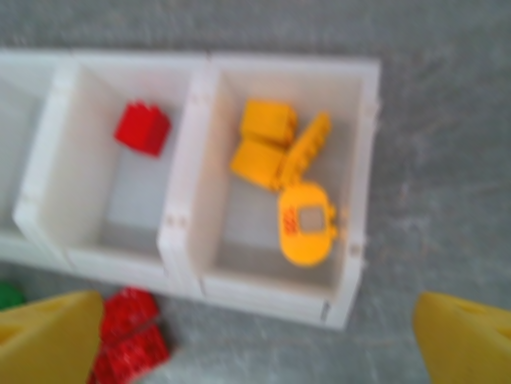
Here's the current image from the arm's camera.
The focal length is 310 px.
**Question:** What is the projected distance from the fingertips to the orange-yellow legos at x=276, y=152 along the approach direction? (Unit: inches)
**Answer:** approx. 6.7 inches

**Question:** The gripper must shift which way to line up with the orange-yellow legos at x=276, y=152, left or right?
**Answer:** right

